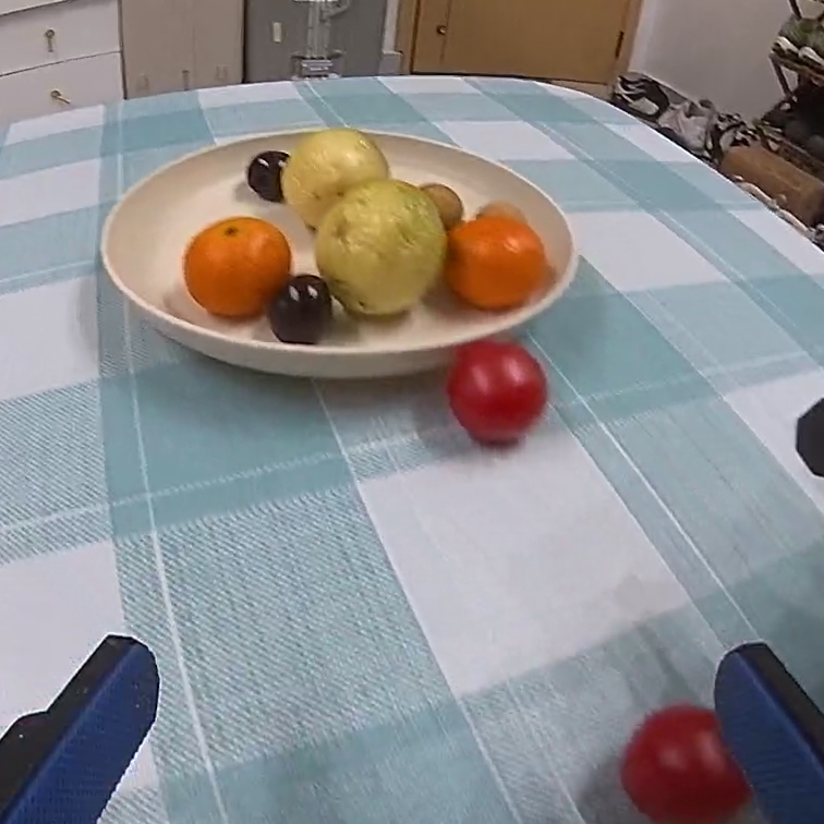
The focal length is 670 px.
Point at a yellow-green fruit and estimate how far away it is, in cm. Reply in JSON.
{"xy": [384, 241], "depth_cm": 25.7}
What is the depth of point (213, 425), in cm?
24.4
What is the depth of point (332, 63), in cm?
152.5
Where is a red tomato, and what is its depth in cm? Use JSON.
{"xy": [680, 773], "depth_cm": 14.0}
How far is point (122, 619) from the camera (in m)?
0.18
